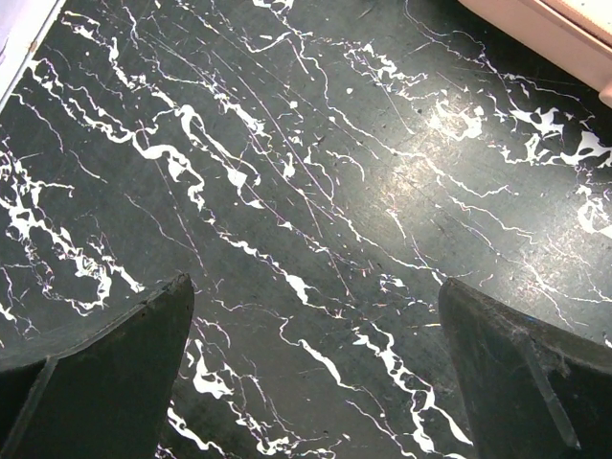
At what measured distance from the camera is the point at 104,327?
96 millimetres

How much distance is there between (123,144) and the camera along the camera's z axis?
0.399 meters

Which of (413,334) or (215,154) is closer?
(413,334)

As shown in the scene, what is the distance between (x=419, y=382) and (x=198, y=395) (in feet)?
0.656

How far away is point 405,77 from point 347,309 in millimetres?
195

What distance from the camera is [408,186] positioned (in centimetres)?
33.0

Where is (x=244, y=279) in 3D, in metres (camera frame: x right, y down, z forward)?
(-0.054, 0.044, 0.369)

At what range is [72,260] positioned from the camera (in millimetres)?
416

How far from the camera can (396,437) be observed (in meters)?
0.337

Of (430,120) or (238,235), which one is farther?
(238,235)

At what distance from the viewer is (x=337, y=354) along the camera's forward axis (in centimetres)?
34.8

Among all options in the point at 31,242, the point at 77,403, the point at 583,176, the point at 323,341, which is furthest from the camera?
the point at 31,242

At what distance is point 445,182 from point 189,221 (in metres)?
0.227

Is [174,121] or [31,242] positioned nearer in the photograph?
[174,121]

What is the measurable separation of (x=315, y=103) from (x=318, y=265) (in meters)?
0.137

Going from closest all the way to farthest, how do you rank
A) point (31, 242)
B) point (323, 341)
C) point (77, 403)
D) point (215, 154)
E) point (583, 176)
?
point (77, 403) → point (583, 176) → point (323, 341) → point (215, 154) → point (31, 242)

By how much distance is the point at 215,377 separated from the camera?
37.8 centimetres

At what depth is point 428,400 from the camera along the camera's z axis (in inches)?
12.96

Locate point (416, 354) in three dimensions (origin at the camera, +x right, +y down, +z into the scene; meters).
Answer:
(0.090, 0.101, 0.331)

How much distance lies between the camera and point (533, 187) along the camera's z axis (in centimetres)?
30.6

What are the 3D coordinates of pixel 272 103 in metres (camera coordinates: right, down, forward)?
(-0.029, -0.108, 0.359)

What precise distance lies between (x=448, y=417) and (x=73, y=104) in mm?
447

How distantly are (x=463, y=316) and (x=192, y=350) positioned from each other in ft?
1.030
